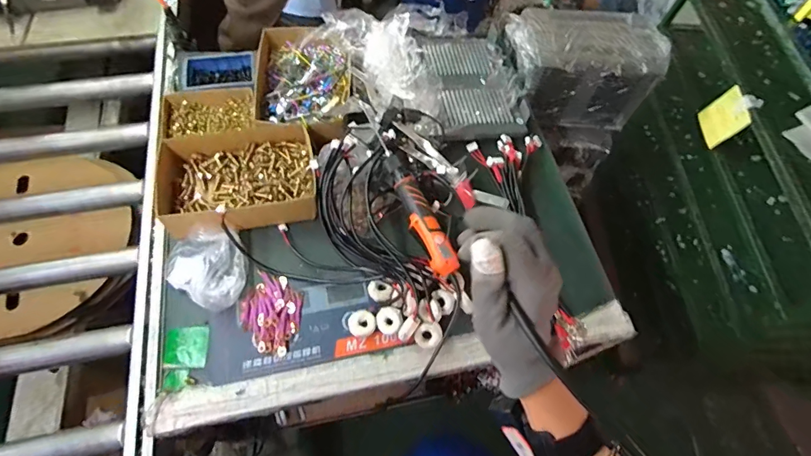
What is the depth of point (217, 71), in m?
0.898
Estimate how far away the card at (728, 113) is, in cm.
95.5
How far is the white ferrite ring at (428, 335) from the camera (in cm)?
68.6
